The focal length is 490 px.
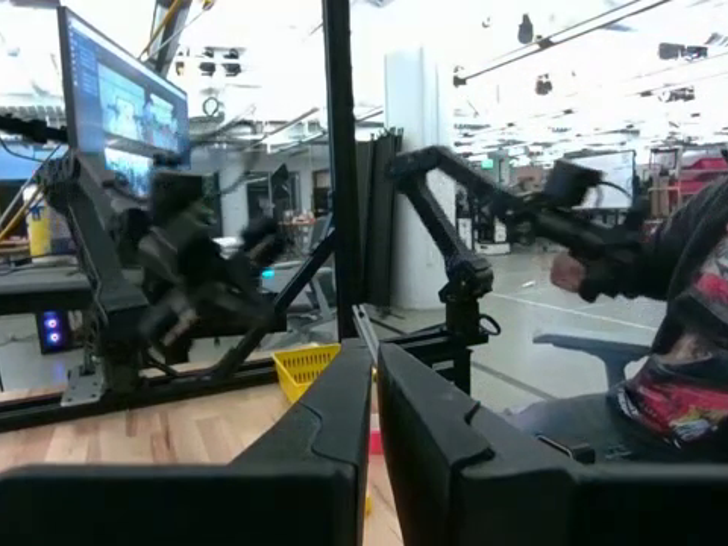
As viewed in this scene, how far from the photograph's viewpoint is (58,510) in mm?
34

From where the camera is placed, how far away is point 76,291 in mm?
834

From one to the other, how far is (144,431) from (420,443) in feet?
2.011

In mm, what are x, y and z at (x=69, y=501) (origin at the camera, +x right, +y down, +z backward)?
(-22, 17, -34)

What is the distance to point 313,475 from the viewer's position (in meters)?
0.035

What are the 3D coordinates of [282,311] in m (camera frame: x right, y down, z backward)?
(-0.129, 0.061, -0.766)

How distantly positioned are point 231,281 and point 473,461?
1.555ft

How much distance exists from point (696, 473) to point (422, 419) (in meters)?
0.039

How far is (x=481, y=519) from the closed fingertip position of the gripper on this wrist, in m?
0.058

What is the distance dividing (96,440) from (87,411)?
0.079 m

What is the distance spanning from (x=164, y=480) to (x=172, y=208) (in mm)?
531

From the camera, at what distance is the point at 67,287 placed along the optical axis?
831 mm

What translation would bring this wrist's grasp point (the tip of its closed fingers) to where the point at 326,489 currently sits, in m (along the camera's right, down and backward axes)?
(-0.004, -0.004, 0.075)

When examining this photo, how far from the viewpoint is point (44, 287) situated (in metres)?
0.825

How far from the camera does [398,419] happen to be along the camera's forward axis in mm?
84

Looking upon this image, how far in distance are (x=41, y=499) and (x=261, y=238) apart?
1.726 ft

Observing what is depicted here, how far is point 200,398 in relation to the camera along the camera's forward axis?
688 mm

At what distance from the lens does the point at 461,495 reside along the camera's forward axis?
5.8 centimetres

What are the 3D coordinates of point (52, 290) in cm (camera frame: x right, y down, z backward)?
(-55.4, 3.1, -82.8)

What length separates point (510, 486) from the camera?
0.154 ft
